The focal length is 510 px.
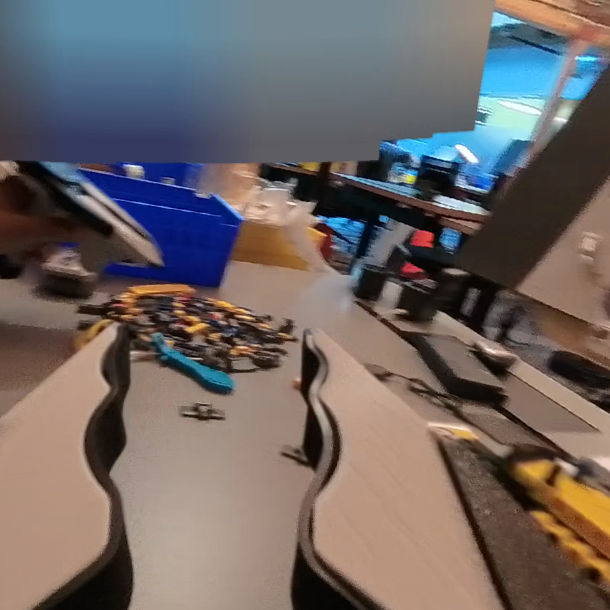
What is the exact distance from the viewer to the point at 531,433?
0.554 meters

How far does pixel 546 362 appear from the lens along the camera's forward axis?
343.5cm

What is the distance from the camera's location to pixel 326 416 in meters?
0.102

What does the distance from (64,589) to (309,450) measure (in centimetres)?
6.0

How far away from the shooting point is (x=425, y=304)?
82.5 cm

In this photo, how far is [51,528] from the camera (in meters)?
0.066

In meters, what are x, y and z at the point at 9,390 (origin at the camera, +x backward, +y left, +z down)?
(-0.359, 0.233, 0.068)

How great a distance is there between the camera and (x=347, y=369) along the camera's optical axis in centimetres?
11.6

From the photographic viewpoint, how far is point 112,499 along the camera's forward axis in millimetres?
72

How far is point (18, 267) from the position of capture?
1.522 feet

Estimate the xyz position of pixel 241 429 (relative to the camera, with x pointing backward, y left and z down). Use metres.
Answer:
(-0.402, 0.054, 0.106)

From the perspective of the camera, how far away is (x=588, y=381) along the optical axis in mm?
3221

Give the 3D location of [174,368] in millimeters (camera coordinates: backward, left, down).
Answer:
(-473, 129, 65)
